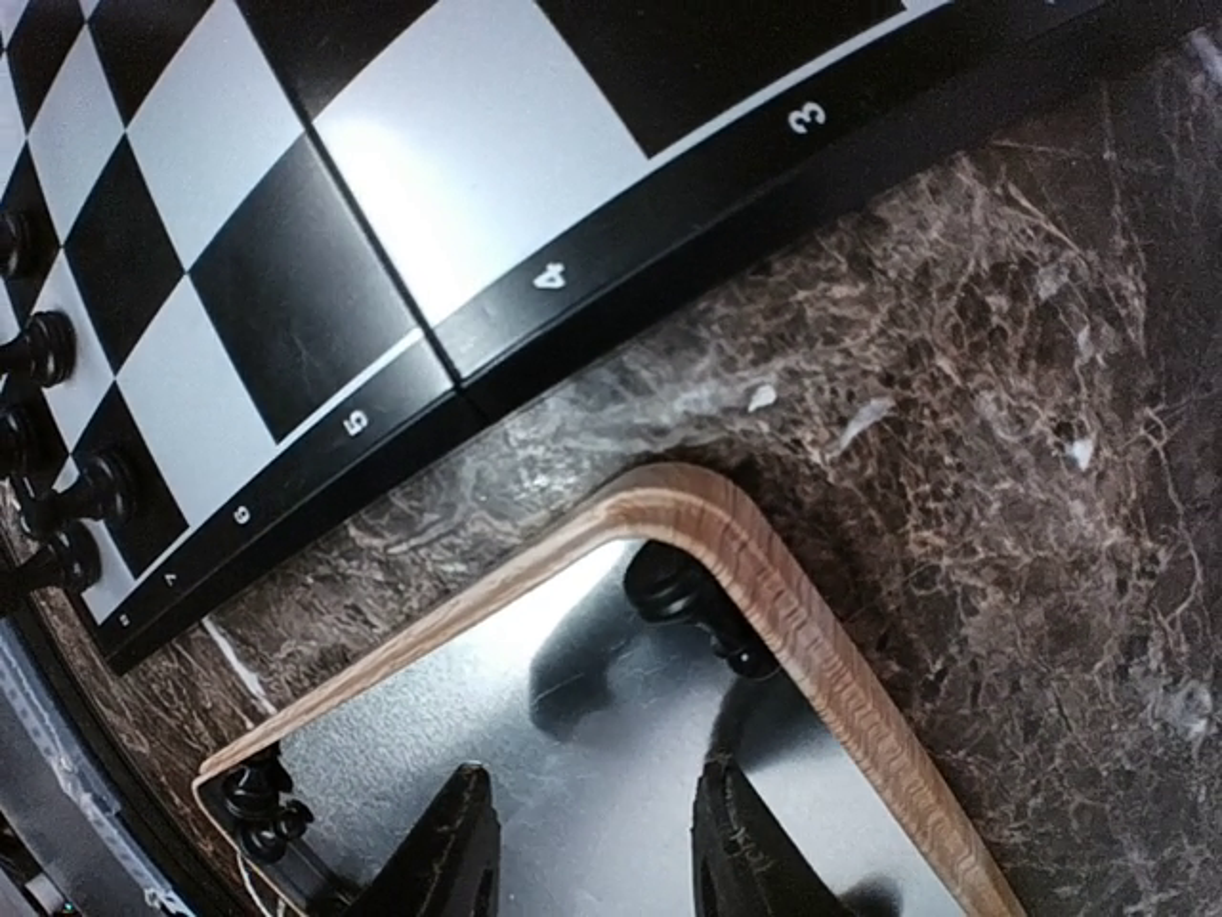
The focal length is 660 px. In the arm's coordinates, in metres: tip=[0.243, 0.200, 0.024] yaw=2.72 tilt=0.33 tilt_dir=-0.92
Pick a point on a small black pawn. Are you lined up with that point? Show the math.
Small black pawn: pixel (41, 354)
Where the gripper would land: (615, 746)
Gap right in the picture ≈ -0.110 m
Gap up in the picture ≈ 0.070 m
Picture right, in the arm's axes = (cos(yaw), sin(yaw)) = (cos(2.72), sin(2.72)) = (-0.912, 0.409)
Picture up, in the arm's axes = (-sin(yaw), cos(yaw)) = (-0.409, -0.912)
Move = gap right × picture right + gap up × picture up = -0.110 × (-0.912, 0.409) + 0.070 × (-0.409, -0.912) = (0.072, -0.109) m
Goal = tip + move = (0.243, 0.200) + (0.072, -0.109) = (0.315, 0.091) m
Length of the move = √(0.072² + (-0.109)²) = 0.131 m
Lined up (within 0.02 m)? 0.131 ≥ 0.02, so no
